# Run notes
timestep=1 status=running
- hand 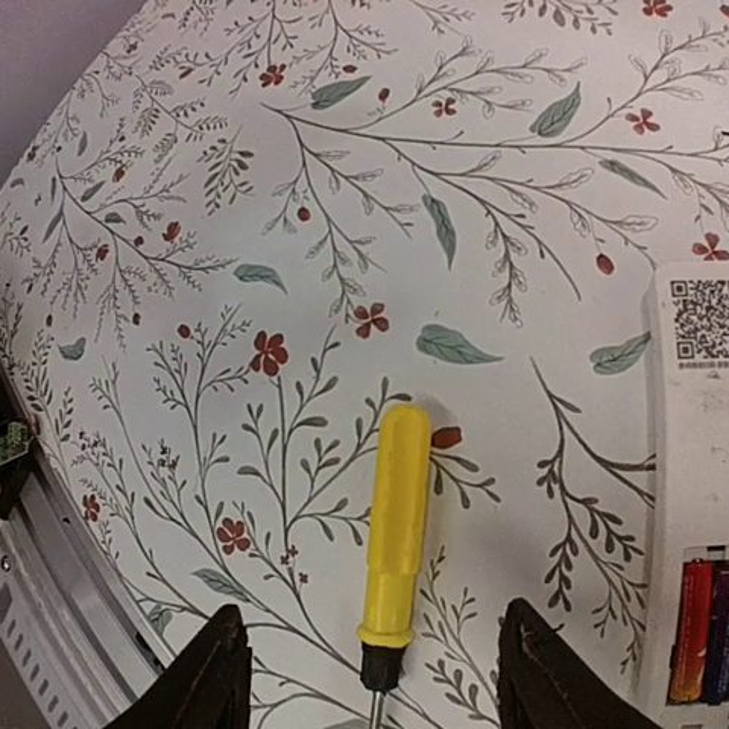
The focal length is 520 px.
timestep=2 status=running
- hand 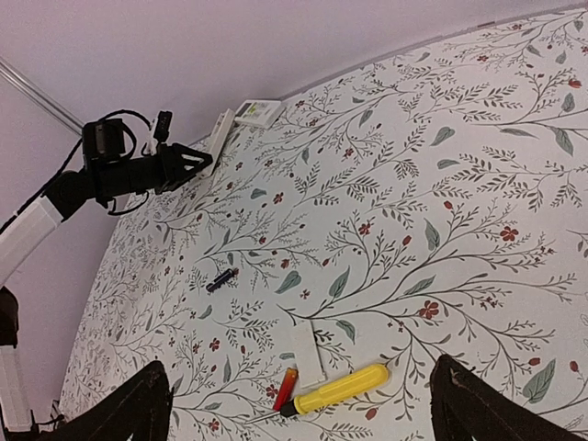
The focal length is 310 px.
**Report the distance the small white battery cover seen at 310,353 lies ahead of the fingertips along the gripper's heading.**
approximately 5.0 in

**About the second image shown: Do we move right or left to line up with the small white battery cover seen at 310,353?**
right

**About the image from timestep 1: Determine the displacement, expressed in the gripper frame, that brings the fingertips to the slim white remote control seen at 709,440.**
3.9 in to the right, 0.5 in up, 1.7 in forward

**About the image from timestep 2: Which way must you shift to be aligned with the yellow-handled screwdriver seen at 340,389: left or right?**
right

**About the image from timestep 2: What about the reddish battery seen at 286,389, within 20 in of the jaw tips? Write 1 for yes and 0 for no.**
1

